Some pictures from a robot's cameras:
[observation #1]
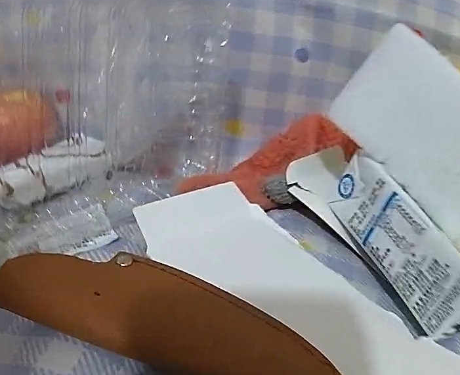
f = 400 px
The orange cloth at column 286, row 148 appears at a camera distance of 30 cm.
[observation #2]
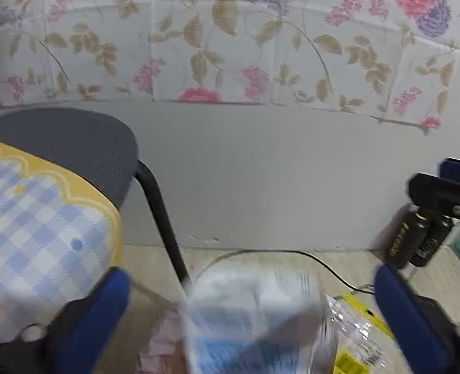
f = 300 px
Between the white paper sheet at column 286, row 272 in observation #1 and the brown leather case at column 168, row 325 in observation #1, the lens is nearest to the brown leather case.
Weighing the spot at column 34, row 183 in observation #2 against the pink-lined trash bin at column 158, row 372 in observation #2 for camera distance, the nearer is the spot at column 34, row 183 in observation #2.
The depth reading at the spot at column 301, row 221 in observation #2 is 73 cm.
